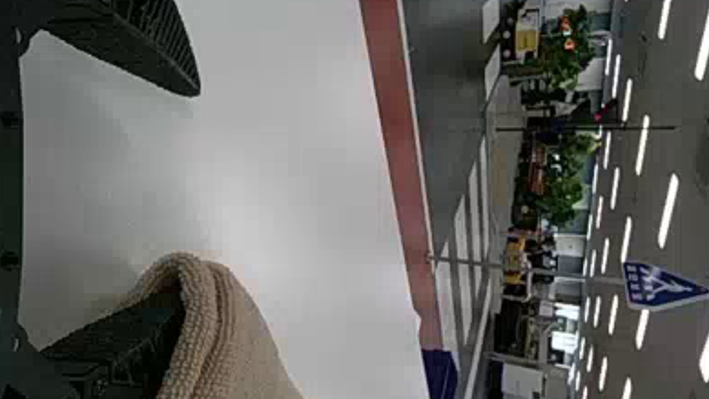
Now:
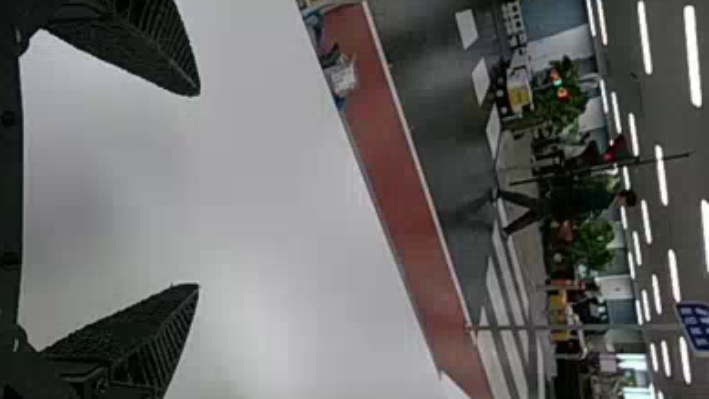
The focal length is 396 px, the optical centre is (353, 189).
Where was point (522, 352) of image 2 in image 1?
[473, 286]
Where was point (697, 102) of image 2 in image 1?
[699, 75]
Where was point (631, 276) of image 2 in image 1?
[587, 236]
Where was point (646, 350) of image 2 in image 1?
[581, 303]
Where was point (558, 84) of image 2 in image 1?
[567, 35]
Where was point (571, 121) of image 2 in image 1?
[570, 76]
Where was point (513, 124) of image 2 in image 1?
[512, 70]
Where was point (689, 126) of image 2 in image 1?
[685, 99]
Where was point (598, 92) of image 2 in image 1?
[604, 51]
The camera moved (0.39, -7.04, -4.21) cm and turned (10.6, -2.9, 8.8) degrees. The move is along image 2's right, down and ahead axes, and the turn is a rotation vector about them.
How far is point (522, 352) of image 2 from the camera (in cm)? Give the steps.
Match in image 1: (473, 286)
Lens distortion: small
Without the rotation = (473, 286) rotated by (-10.6, 2.9, -8.8) degrees = (524, 347)
Shift in y = 347 − 352 = -5 px, too small to triangulate
Depth ≈ 551.3 cm
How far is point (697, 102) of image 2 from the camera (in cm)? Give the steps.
Match in image 1: (699, 75)
Lens distortion: small
Without the rotation = (699, 75) rotated by (-10.6, 2.9, -8.8) degrees = (702, 95)
Shift in y = 95 − 102 = -7 px, too small to triangulate
Depth ≈ 492.8 cm
